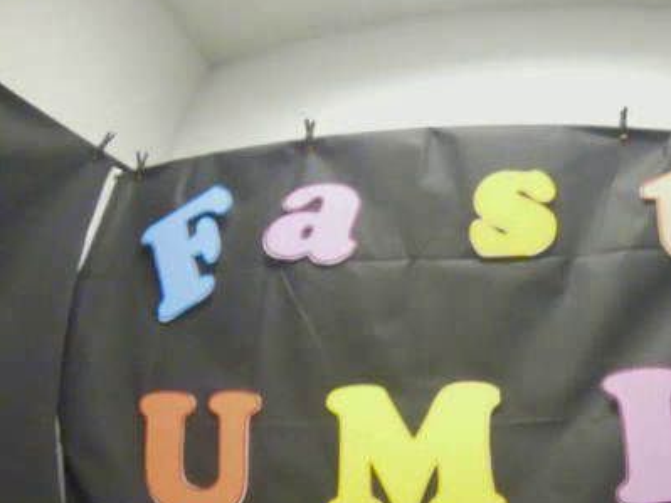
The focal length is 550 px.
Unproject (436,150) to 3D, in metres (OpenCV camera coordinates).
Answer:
(0.236, -0.290, 1.364)

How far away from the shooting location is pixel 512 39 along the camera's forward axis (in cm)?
174.8

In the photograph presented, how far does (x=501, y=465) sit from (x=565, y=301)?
16.10 inches

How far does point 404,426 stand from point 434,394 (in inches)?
3.73

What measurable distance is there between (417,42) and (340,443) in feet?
5.276

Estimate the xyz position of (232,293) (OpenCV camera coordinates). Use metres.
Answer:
(-0.245, 0.095, 1.275)

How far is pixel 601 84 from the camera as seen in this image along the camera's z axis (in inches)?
59.82

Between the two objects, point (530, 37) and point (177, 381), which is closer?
point (177, 381)

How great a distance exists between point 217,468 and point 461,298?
2.189 ft

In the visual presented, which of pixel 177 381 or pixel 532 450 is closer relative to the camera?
pixel 532 450

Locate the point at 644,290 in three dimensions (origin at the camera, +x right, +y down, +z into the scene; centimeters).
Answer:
(63.6, 7.7, 98.6)

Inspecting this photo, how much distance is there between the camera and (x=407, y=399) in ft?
3.415

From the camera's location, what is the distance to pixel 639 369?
0.905m

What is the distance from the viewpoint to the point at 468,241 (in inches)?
46.81

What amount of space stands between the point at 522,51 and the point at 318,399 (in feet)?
4.599

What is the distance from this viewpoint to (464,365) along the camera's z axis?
3.413 ft

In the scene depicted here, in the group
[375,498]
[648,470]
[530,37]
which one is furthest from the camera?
[530,37]

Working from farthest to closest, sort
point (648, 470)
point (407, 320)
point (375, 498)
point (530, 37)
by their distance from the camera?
1. point (530, 37)
2. point (407, 320)
3. point (375, 498)
4. point (648, 470)

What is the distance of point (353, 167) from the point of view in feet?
4.590

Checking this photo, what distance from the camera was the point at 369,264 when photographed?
1.231m

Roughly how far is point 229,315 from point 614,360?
0.863 meters

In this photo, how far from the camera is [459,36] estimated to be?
1.865 meters

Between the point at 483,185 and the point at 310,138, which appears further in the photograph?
the point at 310,138
